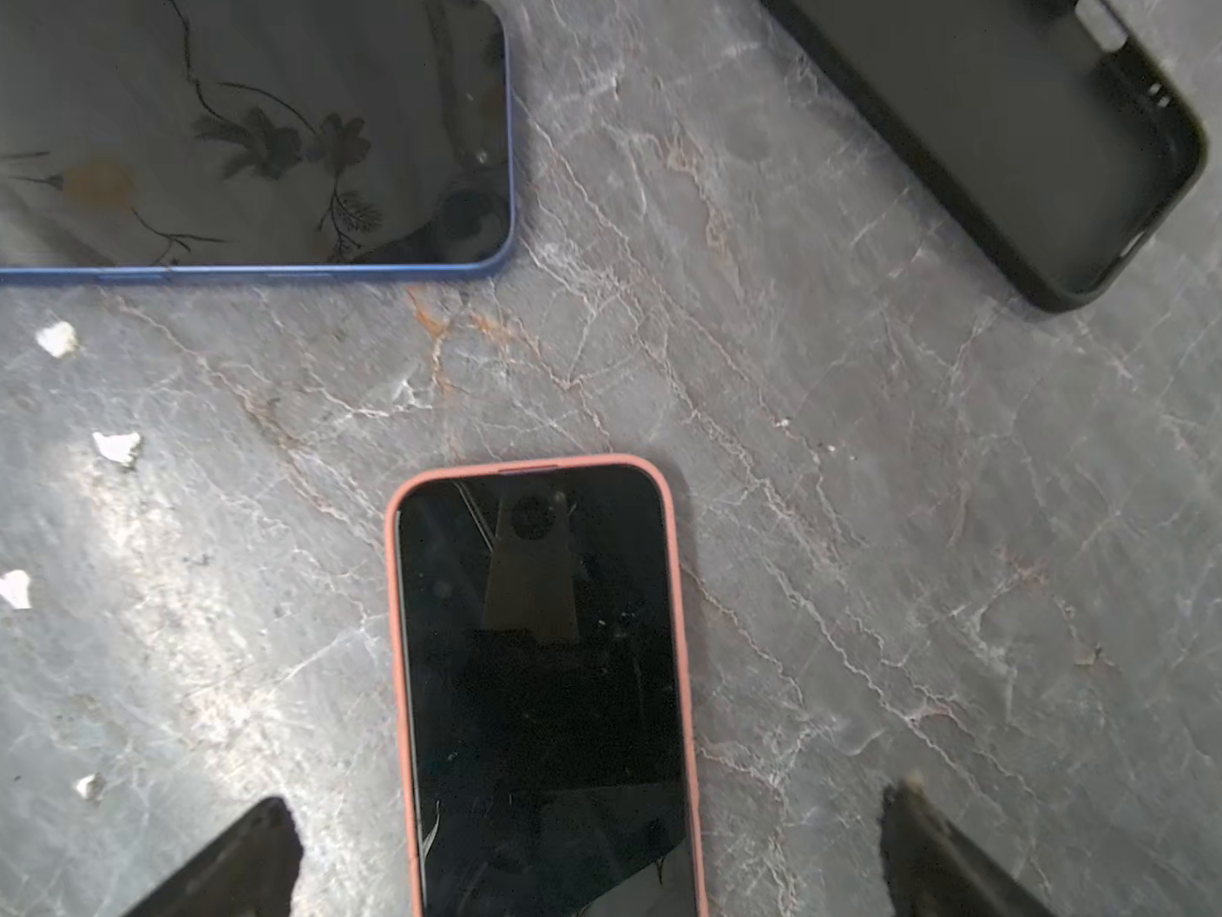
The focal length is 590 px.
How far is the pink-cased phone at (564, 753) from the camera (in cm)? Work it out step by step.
True size ~ 7.6 cm
Edge pixels: (400, 766), (693, 744)
Size in the image = sqrt((693 - 400)**2 + (766 - 744)**2) = 294 px
Distance from the camera = focal length * true size / size in the image = 590 * 7.6 / 294 = 15.3 cm
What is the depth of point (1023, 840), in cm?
17.4
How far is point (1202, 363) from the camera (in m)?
0.187
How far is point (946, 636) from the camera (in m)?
0.174
